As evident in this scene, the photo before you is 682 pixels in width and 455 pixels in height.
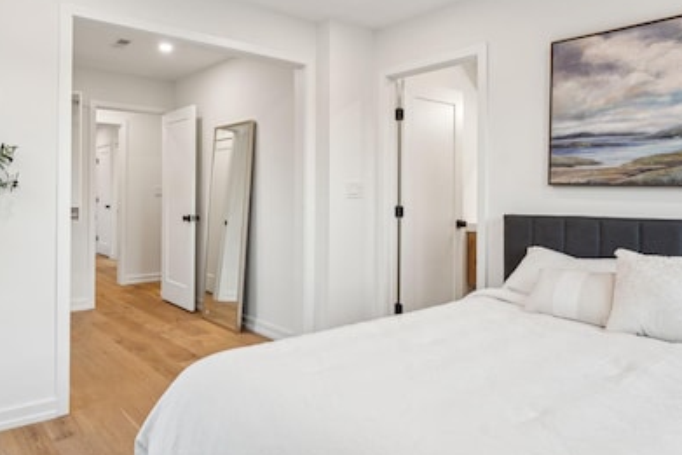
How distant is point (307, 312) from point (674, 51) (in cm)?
275

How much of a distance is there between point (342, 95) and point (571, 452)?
304 cm

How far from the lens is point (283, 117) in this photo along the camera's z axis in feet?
13.7

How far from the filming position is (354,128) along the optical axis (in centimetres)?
383

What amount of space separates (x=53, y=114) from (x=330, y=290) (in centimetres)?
218

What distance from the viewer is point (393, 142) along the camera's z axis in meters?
3.91

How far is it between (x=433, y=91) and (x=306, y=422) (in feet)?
11.5

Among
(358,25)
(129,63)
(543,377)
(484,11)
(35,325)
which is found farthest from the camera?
(129,63)

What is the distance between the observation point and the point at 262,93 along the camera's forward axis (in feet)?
14.3

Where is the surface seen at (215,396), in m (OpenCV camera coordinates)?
(-0.37, 0.48, 1.46)

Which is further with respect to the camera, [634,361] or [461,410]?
[634,361]

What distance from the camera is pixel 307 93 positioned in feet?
12.1

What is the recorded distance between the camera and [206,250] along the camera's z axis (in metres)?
5.07

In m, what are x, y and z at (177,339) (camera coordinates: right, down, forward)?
(-1.37, 0.91, 4.11)

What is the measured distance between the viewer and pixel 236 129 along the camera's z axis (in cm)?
468

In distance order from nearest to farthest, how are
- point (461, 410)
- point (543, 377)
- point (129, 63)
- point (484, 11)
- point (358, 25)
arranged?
point (461, 410) < point (543, 377) < point (484, 11) < point (358, 25) < point (129, 63)

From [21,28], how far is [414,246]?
304 cm

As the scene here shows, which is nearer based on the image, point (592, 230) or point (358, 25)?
point (592, 230)

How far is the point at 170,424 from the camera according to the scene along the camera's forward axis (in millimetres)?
1545

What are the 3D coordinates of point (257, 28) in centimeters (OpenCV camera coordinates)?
(-60, -141, 335)

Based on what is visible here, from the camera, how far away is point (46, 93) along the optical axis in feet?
8.05

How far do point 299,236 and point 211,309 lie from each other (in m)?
1.52

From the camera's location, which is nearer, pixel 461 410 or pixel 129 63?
pixel 461 410
